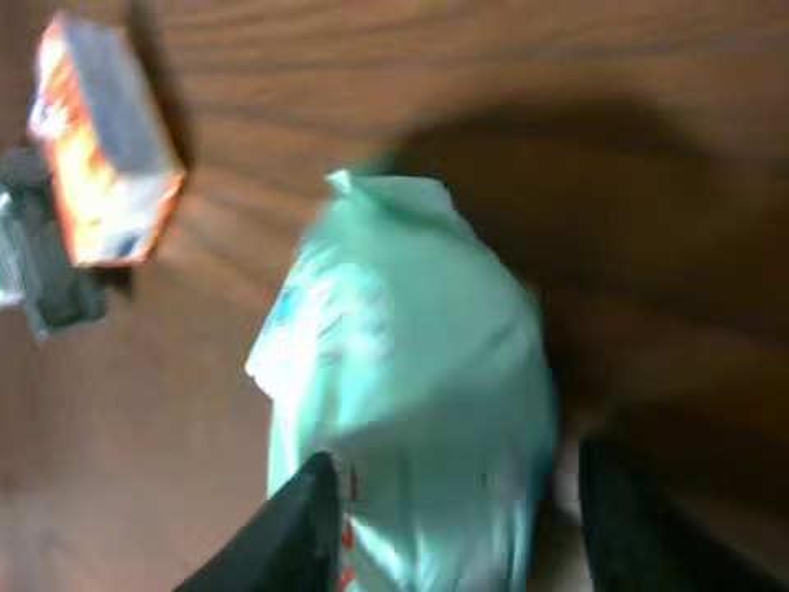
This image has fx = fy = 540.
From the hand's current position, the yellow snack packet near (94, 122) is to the left.
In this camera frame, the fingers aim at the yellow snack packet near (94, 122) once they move up.
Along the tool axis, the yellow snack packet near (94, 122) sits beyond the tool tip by 10.4 centimetres.
